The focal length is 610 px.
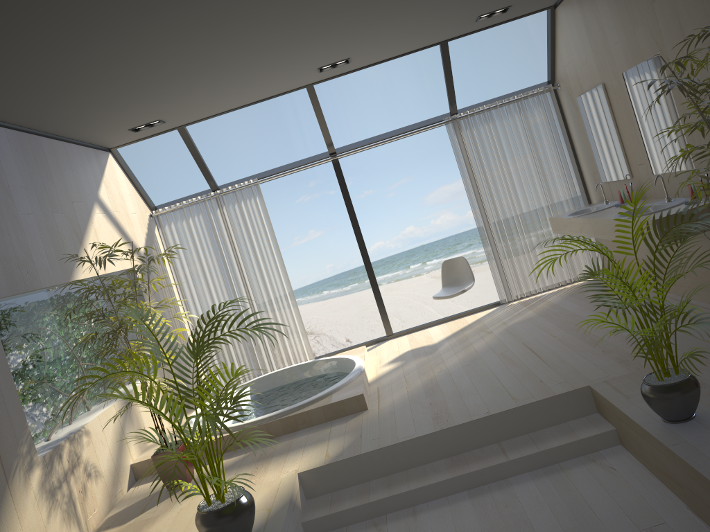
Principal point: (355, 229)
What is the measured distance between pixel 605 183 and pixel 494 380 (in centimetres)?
275

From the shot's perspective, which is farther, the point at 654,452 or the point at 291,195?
the point at 291,195

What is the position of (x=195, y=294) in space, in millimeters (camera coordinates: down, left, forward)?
(712, 1728, 6665)

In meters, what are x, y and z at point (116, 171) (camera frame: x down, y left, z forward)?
(-0.57, 2.36, 6.07)

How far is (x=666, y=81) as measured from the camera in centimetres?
268

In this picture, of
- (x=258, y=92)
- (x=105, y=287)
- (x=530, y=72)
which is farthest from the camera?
(x=530, y=72)

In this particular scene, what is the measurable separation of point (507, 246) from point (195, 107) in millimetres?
3461

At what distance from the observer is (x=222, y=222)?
21.7 feet

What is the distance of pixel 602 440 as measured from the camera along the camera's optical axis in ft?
11.1

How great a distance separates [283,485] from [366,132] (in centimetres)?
1393

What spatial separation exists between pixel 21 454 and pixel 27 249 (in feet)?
4.46

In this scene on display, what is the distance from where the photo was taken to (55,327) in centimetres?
425

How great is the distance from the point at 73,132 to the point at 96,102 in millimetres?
758

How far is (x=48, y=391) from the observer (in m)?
3.94

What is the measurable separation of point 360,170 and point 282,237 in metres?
2.82

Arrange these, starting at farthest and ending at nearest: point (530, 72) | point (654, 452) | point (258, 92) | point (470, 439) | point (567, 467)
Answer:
point (530, 72) → point (258, 92) → point (470, 439) → point (567, 467) → point (654, 452)

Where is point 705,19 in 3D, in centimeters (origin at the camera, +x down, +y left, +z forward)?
(-127, -213, 373)

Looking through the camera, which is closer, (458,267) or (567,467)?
(567,467)

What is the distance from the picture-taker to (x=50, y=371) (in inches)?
159

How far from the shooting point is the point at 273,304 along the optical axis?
659cm

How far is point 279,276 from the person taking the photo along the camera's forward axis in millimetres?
6611

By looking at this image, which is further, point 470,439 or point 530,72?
point 530,72

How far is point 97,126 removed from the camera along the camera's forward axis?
5130 millimetres
